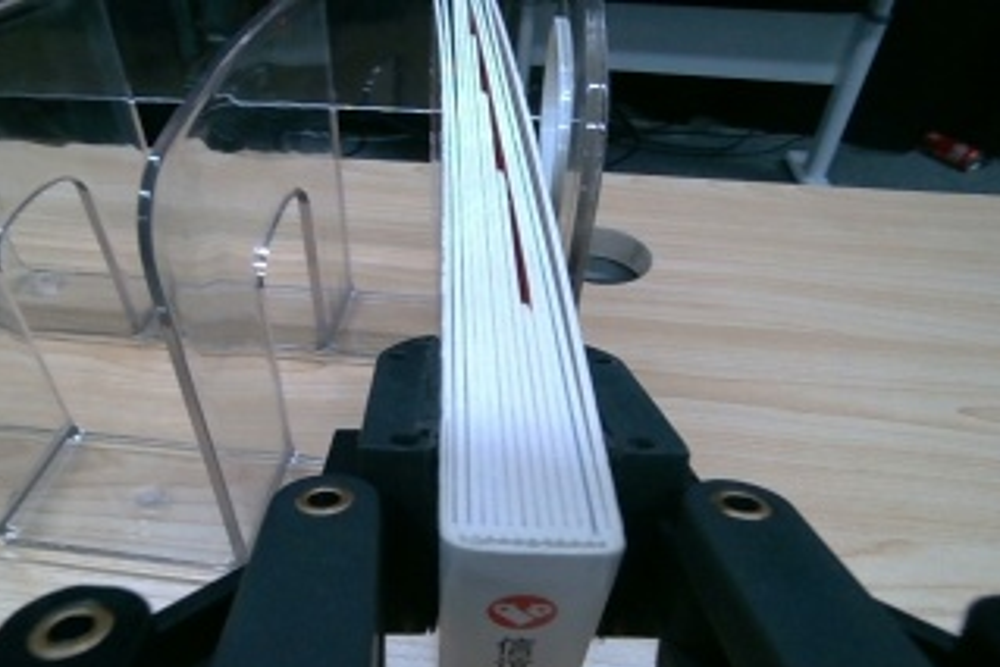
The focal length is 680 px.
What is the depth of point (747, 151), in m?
1.838
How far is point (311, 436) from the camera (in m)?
0.245
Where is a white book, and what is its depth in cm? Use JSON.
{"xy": [528, 508], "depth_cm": 6.8}
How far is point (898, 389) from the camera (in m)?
0.260
